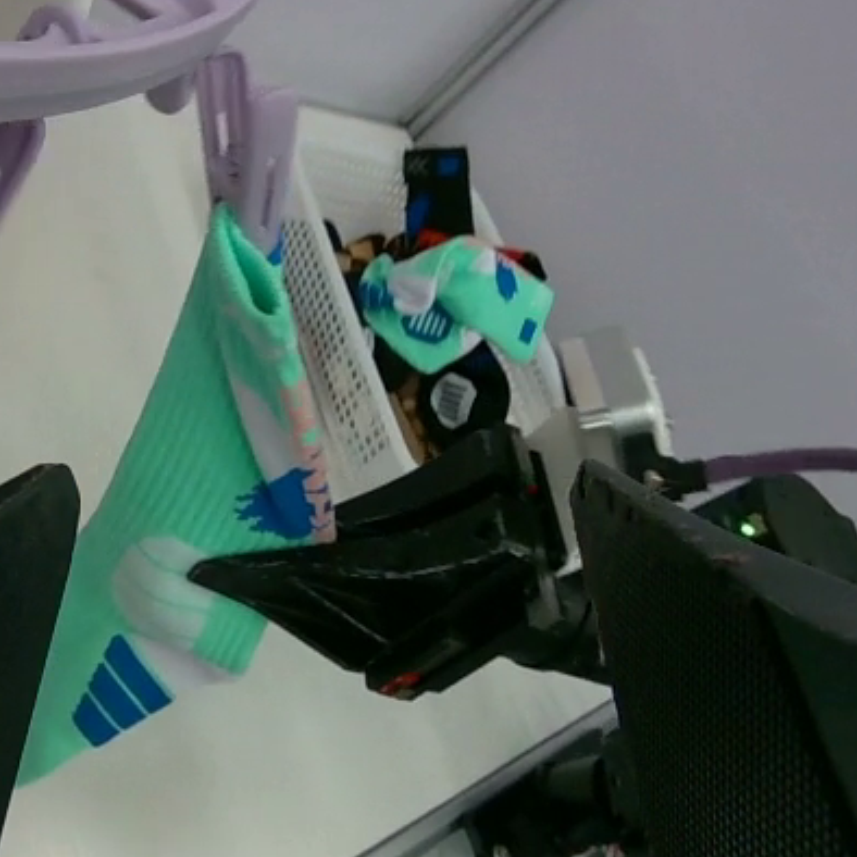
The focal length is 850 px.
Prompt: Can you confirm the mint-green sock at pixel (222, 475) lies to the right of the end effector? Write 1 for yes and 0 for no.
Response: 0

Prompt: remaining end effector advance to the mint-green sock at pixel (222, 475)?
Response: around 0.08 m

